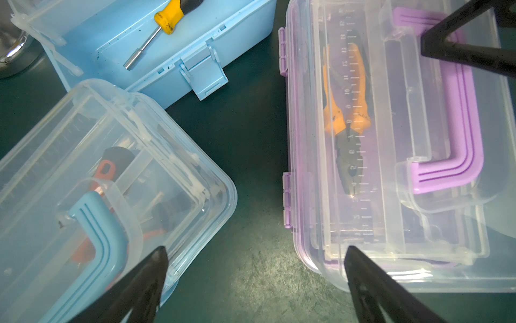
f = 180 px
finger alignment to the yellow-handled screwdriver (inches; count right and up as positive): [-5.0, 5.5]
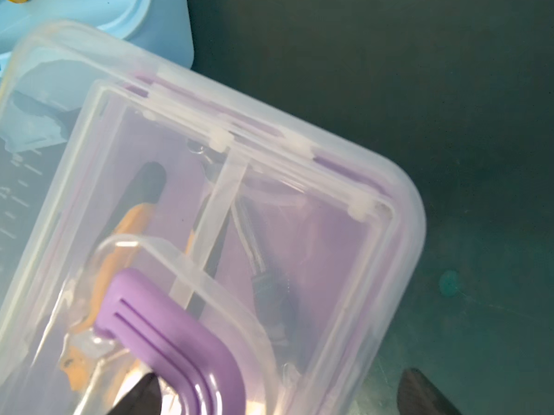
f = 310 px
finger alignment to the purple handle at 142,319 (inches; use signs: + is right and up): [-1.5, 0.8]
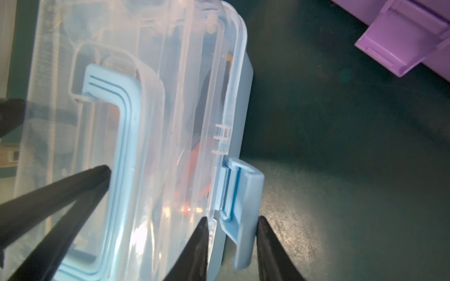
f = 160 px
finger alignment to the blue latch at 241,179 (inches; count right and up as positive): [0.4, 0.9]
